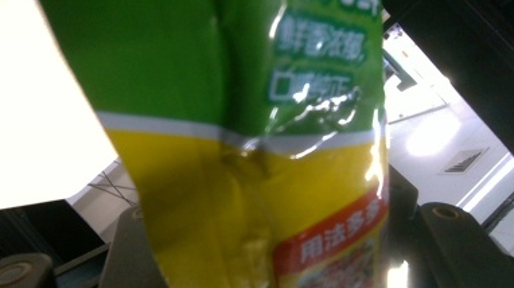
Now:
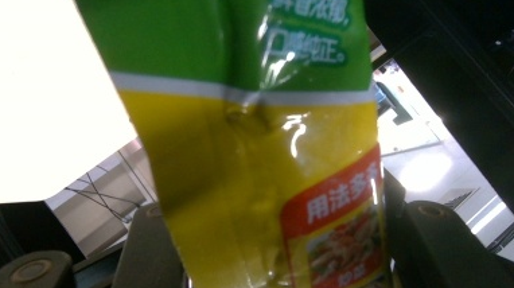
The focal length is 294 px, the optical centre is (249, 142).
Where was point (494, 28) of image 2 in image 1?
out of view
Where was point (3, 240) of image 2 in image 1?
[30, 237]
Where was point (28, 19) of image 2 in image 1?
[46, 23]
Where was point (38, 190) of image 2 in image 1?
[63, 189]
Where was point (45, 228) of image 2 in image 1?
[67, 223]
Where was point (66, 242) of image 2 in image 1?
[88, 234]
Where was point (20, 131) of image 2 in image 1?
[44, 135]
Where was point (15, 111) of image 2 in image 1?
[38, 115]
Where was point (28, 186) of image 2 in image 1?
[55, 186]
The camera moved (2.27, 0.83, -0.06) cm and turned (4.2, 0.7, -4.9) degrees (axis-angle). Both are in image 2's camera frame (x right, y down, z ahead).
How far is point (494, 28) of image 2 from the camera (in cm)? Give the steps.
In image 1: out of view, so can't triangulate
Estimated depth ≈ 143.9 cm
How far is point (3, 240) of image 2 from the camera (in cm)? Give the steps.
In image 1: (30, 237)
Lens distortion: small
With the camera's turn undone = (30, 237) rotated by (-4.2, -0.7, 4.9) degrees = (10, 242)
Shift in x = 10 - 3 = 7 px, too small to triangulate
Estimated depth ≈ 102.6 cm
